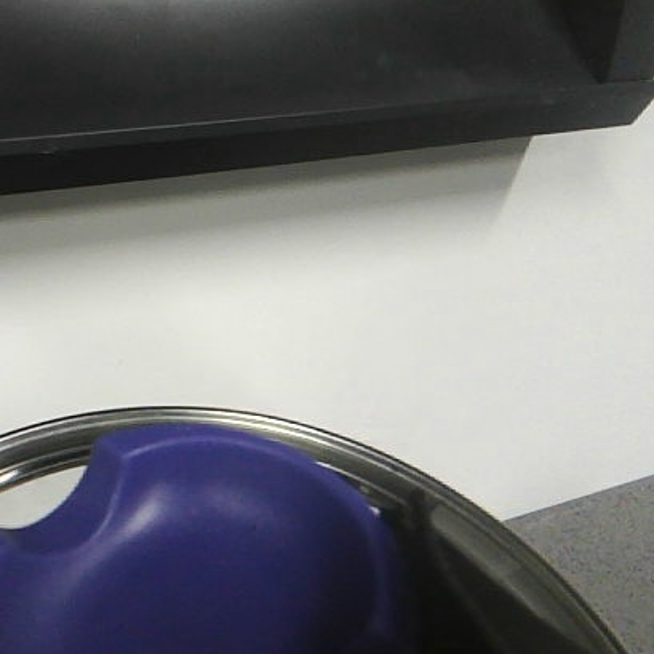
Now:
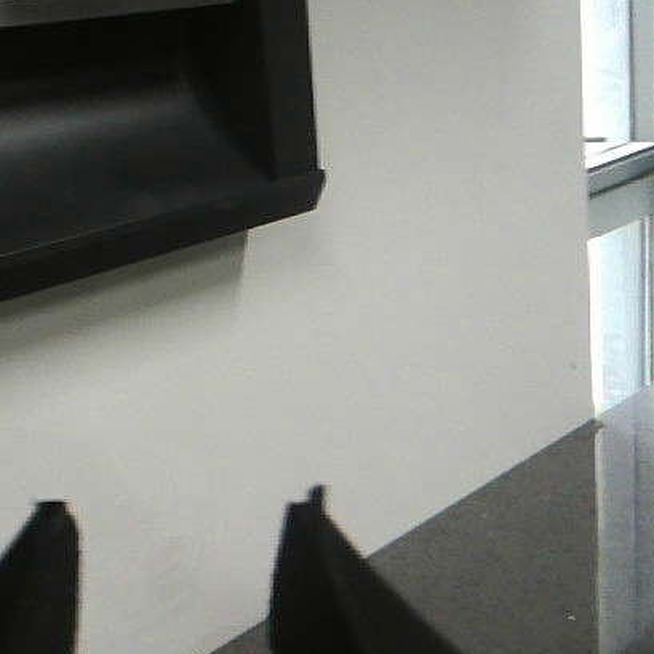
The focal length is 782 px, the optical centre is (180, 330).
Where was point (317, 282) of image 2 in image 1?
[589, 209]
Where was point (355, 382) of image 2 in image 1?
[597, 327]
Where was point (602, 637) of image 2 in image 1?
out of view
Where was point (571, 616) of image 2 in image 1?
out of view
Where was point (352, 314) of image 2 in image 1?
[616, 252]
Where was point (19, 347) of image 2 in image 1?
[277, 218]
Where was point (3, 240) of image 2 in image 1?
[313, 99]
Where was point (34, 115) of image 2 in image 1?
out of view
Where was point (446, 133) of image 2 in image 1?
out of view
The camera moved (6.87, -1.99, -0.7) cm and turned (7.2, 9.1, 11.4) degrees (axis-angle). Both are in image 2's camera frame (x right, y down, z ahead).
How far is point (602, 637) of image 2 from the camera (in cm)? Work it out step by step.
In image 1: out of view, so can't triangulate
Depth ≈ 51.0 cm
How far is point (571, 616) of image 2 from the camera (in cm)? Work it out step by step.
In image 1: out of view, so can't triangulate
Depth ≈ 53.1 cm
